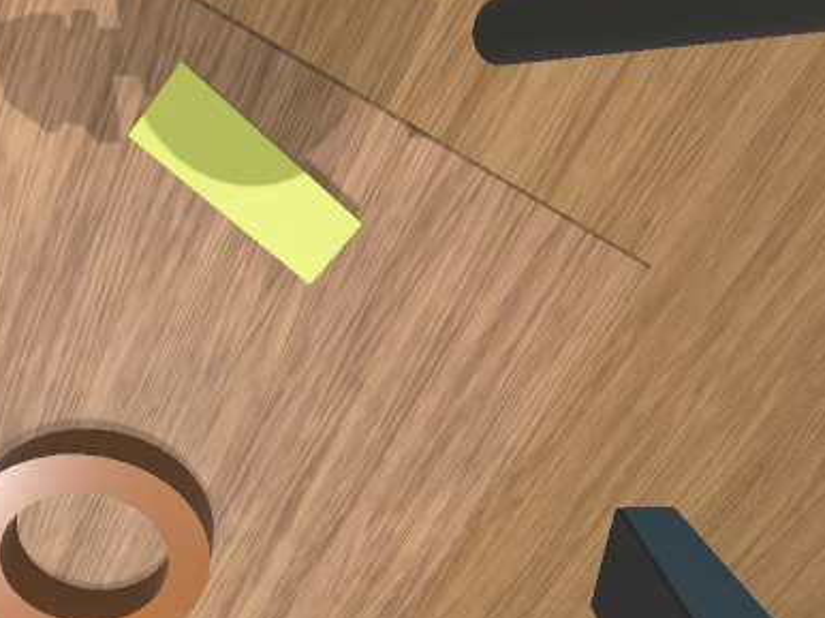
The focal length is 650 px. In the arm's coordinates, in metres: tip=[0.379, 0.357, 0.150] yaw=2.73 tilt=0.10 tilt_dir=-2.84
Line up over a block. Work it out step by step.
Block: at (244, 174)
Spot straight below the gripper: (260, 252)
Offset right in the picture ≈ -0.004 m
Offset up in the picture ≈ 0.034 m
Picture right, in the arm's axes = (cos(yaw), sin(yaw)) = (cos(2.73), sin(2.73)) = (-0.916, 0.400)
Picture up, in the arm's axes = (-sin(yaw), cos(yaw)) = (-0.400, -0.916)
Move = offset right * picture right + offset up * picture up = -0.004 * (-0.916, 0.400) + 0.034 * (-0.400, -0.916) = (-0.010, -0.033) m
Goal = tip + move = (0.379, 0.357) + (-0.010, -0.033) = (0.369, 0.324) m
Distance to move = sqrt((-0.010)^2 + (-0.033)^2) = 0.034 m
Lined up already (within 0.02 m)? 0.034 >= 0.02, so no
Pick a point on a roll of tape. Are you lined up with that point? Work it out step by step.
Roll of tape: at (63, 604)
Spot straight below the gripper: (260, 252)
Offset right in the picture ≈ -0.104 m
Offset up in the picture ≈ -0.172 m
Picture right, in the arm's axes = (cos(yaw), sin(yaw)) = (cos(2.73), sin(2.73)) = (-0.916, 0.400)
Picture up, in the arm's axes = (-sin(yaw), cos(yaw)) = (-0.400, -0.916)
Move = offset right * picture right + offset up * picture up = -0.104 * (-0.916, 0.400) + (-0.172) * (-0.400, -0.916) = (0.164, 0.116) m
Goal = tip + move = (0.379, 0.357) + (0.164, 0.116) = (0.543, 0.473) m
Distance to move = sqrt(0.164^2 + 0.116^2) = 0.201 m
Lined up (within 0.02 m)? 0.201 >= 0.02, so no
